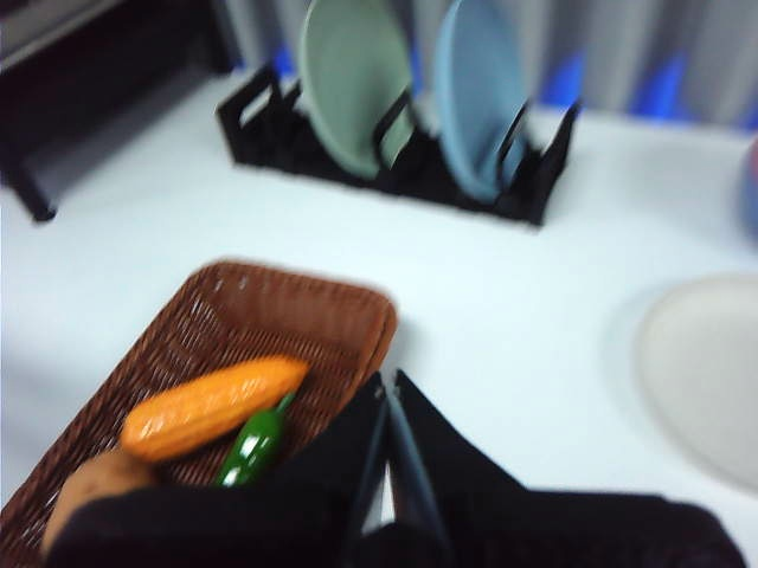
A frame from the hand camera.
Do you know how wide the orange corn is? Tell me briefly. It's about 4.5 cm across.
Estimate the camera's range to the orange corn. Tell me briefly. That's 38.1 cm.
Which has the larger distance to the camera, the green pepper or the basket seen at (232, 314)? Tell me briefly. the basket
What's the depth to the tan potato? Tell me briefly. Close to 34.4 cm.
Can you measure the tan potato seen at (111, 473) to the basket seen at (232, 314)? Tell me briefly. Just about 17.5 cm.
